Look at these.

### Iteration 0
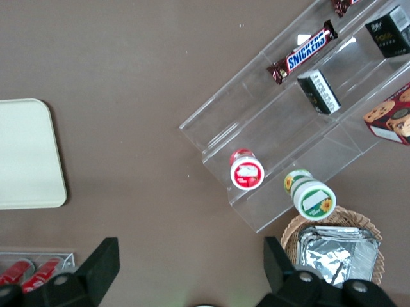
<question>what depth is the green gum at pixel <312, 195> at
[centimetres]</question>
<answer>34.3 centimetres.</answer>
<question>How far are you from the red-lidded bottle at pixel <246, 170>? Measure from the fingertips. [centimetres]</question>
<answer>25.8 centimetres.</answer>

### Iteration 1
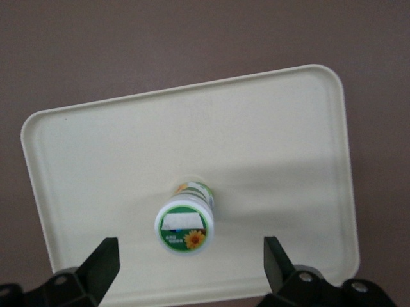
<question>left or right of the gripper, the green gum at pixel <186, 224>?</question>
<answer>Left.</answer>
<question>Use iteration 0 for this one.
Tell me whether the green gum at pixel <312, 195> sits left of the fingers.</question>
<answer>No.</answer>
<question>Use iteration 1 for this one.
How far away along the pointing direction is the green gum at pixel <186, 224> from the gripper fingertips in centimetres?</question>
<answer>6.7 centimetres.</answer>
